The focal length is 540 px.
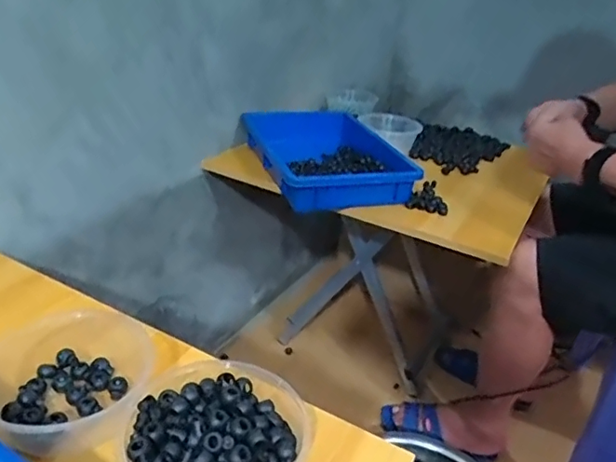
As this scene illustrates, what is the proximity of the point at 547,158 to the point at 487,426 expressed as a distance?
1.745 feet

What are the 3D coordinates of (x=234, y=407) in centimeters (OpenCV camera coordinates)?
(-5.7, 13.9, 42.4)

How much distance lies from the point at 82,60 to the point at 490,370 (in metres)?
0.790

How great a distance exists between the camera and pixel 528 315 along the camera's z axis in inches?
30.57

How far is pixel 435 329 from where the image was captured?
45.95 inches

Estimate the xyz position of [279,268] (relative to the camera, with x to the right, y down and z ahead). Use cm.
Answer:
(-7.0, 9.3, 133.3)

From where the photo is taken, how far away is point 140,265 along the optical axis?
90.0cm

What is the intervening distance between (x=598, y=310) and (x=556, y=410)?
14.38 inches

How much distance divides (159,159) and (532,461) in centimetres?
85.1

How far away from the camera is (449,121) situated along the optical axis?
1.307m

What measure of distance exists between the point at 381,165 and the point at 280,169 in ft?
0.561

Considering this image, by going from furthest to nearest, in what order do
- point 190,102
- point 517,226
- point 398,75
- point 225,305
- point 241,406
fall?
point 398,75
point 225,305
point 190,102
point 517,226
point 241,406

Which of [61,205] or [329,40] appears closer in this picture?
[61,205]

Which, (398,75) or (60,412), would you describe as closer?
(60,412)

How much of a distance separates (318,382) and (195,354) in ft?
2.079

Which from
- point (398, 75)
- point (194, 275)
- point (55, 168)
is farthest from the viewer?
point (398, 75)

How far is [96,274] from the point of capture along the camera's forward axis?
0.817 m

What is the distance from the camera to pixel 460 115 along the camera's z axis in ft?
4.072

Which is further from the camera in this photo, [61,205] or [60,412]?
[61,205]

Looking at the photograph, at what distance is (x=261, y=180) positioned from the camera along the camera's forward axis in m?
0.894

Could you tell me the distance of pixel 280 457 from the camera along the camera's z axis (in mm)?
394

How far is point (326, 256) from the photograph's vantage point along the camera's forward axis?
135.7cm

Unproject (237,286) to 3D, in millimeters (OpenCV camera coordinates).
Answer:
(-155, 122, 1193)
